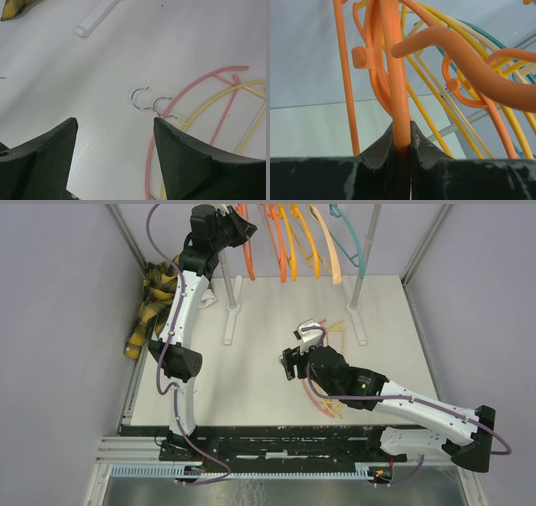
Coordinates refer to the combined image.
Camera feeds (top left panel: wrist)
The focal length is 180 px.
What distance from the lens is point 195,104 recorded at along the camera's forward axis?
16.66 inches

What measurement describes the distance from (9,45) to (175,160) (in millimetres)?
540

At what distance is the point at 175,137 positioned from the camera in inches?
3.98

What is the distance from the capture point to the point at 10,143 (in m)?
0.38

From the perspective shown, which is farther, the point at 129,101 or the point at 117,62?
the point at 117,62

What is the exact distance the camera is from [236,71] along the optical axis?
0.45 meters

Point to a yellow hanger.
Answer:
(210, 101)

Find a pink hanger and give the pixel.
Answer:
[188,88]

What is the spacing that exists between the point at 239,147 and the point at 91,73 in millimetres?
367

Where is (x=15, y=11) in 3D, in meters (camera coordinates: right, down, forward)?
(-0.329, -0.248, 0.474)

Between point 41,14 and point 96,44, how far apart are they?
196 mm

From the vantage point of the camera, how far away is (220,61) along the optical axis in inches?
18.15

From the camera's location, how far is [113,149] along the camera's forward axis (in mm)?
383

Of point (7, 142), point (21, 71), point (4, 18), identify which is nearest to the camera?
point (7, 142)

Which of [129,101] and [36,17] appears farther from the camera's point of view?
[36,17]

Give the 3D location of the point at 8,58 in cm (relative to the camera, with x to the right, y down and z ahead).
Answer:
(-32.9, -10.9, 44.6)

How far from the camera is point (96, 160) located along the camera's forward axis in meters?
0.38

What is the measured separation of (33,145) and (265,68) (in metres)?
0.53

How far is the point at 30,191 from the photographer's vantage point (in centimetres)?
6.7
